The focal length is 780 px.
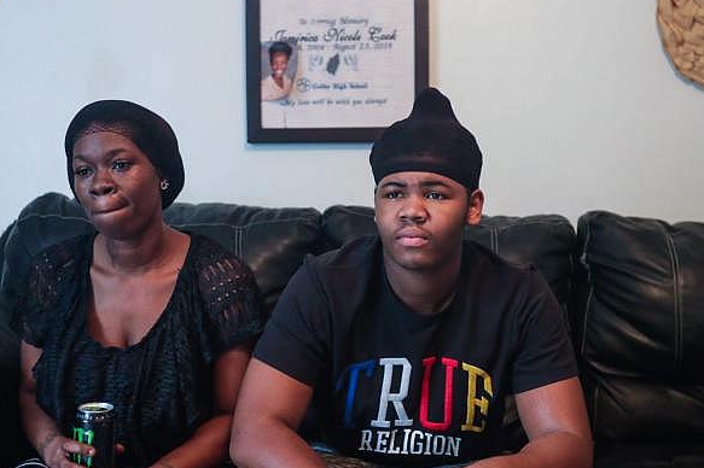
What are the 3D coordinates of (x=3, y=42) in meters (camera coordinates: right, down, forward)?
(-0.95, -0.52, 2.14)

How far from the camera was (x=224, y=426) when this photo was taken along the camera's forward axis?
138 centimetres

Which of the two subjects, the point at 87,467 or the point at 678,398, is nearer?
the point at 87,467

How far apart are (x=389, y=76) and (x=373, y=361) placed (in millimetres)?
1003

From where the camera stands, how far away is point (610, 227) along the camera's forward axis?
5.85 feet

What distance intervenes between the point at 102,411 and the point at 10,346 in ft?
1.68

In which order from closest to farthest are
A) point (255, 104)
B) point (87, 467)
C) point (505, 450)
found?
point (87, 467)
point (505, 450)
point (255, 104)

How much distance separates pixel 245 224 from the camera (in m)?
1.82

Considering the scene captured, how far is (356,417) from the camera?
131 cm

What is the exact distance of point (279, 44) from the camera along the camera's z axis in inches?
82.2

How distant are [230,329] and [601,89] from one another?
1.24 m

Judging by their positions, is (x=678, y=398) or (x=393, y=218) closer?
(x=393, y=218)

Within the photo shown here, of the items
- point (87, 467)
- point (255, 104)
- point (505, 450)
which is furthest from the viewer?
point (255, 104)

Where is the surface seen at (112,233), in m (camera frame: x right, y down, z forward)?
(-0.43, 0.00, 1.39)

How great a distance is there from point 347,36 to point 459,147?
0.92 metres

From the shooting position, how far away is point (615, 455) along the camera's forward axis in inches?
61.2

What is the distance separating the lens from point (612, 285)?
1.74 metres

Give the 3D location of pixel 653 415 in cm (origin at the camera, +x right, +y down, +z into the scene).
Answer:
(66, 40, 169)

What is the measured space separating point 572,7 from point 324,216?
871 mm

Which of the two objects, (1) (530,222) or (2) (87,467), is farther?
(1) (530,222)

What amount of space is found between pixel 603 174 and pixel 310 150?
785mm

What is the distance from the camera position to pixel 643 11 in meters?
2.07

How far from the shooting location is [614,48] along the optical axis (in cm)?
207
